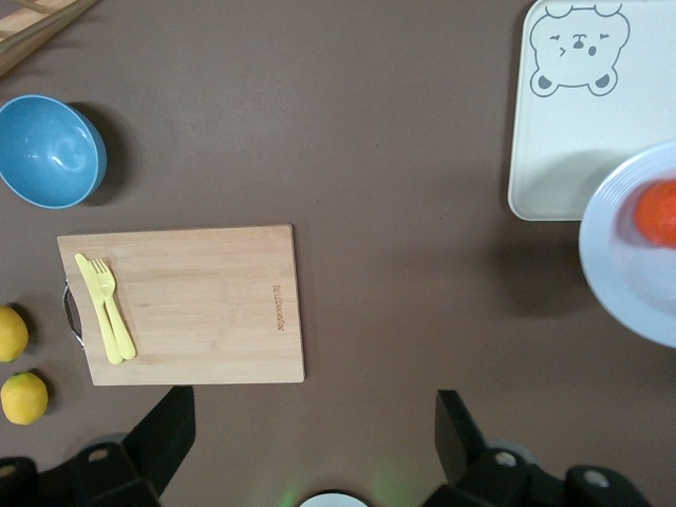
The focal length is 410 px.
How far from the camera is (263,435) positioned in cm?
65.6

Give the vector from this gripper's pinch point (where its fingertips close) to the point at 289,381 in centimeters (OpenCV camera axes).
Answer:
(-6.7, 12.4, 45.1)

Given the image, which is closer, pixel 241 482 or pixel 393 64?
pixel 393 64

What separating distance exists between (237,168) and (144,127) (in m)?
0.13

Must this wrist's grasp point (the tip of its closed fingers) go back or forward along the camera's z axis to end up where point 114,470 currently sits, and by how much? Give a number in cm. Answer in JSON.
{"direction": "back", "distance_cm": 6.7}

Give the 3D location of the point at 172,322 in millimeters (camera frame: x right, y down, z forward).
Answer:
(-246, 94, 596)

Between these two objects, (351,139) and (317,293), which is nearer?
(351,139)

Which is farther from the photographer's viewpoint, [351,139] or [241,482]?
[241,482]

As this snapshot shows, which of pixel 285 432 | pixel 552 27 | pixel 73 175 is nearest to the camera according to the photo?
pixel 552 27

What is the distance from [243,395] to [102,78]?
48.5 cm

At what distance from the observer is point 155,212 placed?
0.56m

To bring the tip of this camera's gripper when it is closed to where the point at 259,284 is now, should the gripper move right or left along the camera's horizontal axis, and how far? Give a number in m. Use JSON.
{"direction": "left", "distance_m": 0.104}

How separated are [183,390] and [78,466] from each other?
0.151 ft

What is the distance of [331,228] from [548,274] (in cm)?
30.9

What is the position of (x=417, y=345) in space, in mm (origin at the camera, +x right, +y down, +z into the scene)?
(113, 130, 604)

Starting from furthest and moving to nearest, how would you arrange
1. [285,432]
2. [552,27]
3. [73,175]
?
[285,432]
[73,175]
[552,27]

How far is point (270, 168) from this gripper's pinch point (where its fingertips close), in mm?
429

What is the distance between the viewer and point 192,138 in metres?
0.54

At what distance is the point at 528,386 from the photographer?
0.61 meters

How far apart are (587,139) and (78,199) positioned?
65.2 centimetres

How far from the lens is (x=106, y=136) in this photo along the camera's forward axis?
21.32 inches

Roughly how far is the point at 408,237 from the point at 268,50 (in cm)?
29.8

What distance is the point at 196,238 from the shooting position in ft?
1.84

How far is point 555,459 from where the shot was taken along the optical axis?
64.6 centimetres

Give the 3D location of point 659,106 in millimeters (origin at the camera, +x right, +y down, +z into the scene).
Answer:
(394, -188, 503)

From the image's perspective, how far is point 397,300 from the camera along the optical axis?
0.59 meters

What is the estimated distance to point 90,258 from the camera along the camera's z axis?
57.3 centimetres
